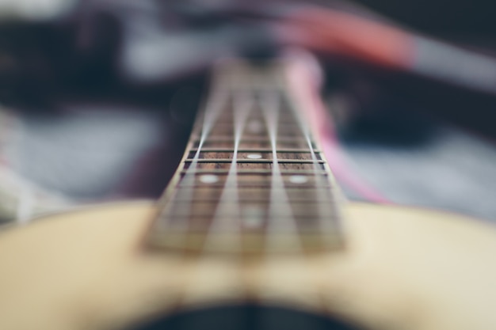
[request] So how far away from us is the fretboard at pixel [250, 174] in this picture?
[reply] Approximately 21.9 cm.
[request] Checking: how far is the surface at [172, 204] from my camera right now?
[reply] Approximately 22.0 cm.
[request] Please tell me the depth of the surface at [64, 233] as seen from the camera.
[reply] Approximately 24.6 cm.
